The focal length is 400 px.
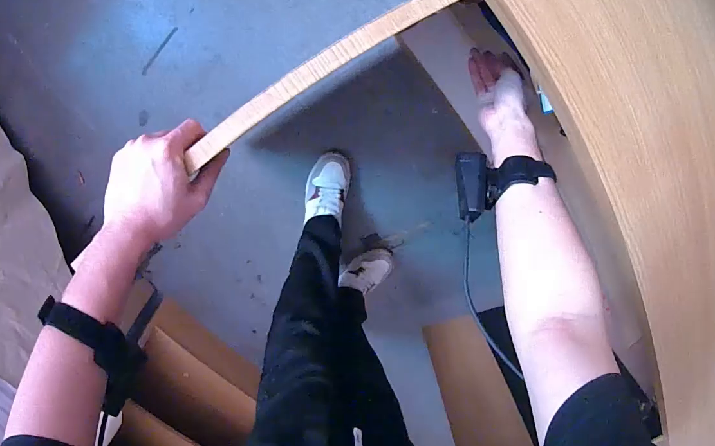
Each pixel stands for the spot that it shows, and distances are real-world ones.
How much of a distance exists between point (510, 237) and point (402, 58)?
0.733 meters

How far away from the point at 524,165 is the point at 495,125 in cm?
7.9

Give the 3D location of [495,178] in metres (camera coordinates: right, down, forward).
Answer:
(0.143, -0.047, 0.393)

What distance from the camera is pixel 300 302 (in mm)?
810

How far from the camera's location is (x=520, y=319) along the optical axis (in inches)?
12.05

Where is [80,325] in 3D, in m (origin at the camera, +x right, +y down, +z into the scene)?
(-0.207, 0.073, 0.234)

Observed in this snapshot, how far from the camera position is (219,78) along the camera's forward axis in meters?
1.021

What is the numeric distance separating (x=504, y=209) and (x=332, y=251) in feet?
1.978

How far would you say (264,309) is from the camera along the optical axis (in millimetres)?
1231

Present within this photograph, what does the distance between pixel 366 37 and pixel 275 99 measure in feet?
0.283

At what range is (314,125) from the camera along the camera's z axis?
102.6cm

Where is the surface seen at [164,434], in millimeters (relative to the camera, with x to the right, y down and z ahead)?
(-536, 572, 878)

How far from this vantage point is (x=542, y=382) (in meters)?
0.257

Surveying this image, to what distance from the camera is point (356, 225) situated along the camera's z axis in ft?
3.594

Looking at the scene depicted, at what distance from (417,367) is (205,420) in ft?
2.352

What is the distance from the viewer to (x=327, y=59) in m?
0.289

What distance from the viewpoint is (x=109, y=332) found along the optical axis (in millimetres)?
248

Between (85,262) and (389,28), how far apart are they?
0.302m
